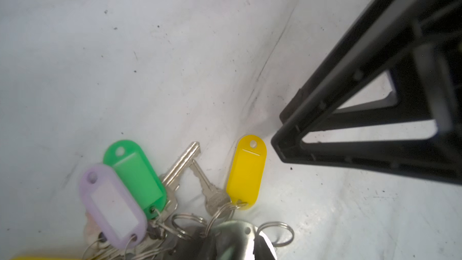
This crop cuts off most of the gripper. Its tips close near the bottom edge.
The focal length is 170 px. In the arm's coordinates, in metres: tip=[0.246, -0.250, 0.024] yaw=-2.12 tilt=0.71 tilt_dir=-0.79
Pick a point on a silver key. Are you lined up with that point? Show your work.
Silver key: pixel (216, 196)
Going straight down, the gripper lands at: (229, 241)
Offset right in the image: about -0.008 m
Offset up in the image: about 0.025 m
Image right, in the arm's axes = (cos(yaw), sin(yaw)) = (cos(-2.12), sin(-2.12)) = (-0.522, -0.853)
Image up, in the arm's axes = (-sin(yaw), cos(yaw)) = (0.853, -0.522)
Move = offset right * image right + offset up * image up = -0.008 * (-0.522, -0.853) + 0.025 * (0.853, -0.522) = (0.026, -0.006) m
New position = tip + move = (0.246, -0.250) + (0.026, -0.006) = (0.272, -0.256) m
Distance to move = sqrt(0.026^2 + (-0.006)^2) = 0.027 m
Lined up (within 0.02 m)? 0.027 >= 0.02, so no
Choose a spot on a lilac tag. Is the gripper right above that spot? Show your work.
Lilac tag: pixel (113, 208)
Going straight down, the gripper lands at: (229, 241)
Offset right in the image: about -0.066 m
Offset up in the image: about 0.020 m
Image right, in the arm's axes = (cos(yaw), sin(yaw)) = (cos(-2.12), sin(-2.12)) = (-0.522, -0.853)
Image up, in the arm's axes = (-sin(yaw), cos(yaw)) = (0.853, -0.522)
Move = offset right * image right + offset up * image up = -0.066 * (-0.522, -0.853) + 0.020 * (0.853, -0.522) = (0.052, 0.046) m
New position = tip + move = (0.246, -0.250) + (0.052, 0.046) = (0.298, -0.204) m
Distance to move = sqrt(0.052^2 + 0.046^2) = 0.069 m
Lined up (within 0.02 m)? 0.069 >= 0.02, so no
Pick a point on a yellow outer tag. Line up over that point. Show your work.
Yellow outer tag: pixel (250, 155)
Going straight down, the gripper lands at: (229, 241)
Offset right in the image: about 0.014 m
Offset up in the image: about 0.051 m
Image right, in the arm's axes = (cos(yaw), sin(yaw)) = (cos(-2.12), sin(-2.12)) = (-0.522, -0.853)
Image up, in the arm's axes = (-sin(yaw), cos(yaw)) = (0.853, -0.522)
Move = offset right * image right + offset up * image up = 0.014 * (-0.522, -0.853) + 0.051 * (0.853, -0.522) = (0.036, -0.039) m
New position = tip + move = (0.246, -0.250) + (0.036, -0.039) = (0.282, -0.289) m
Distance to move = sqrt(0.036^2 + (-0.039)^2) = 0.053 m
Lined up to begin with (within 0.02 m)? 0.053 >= 0.02, so no
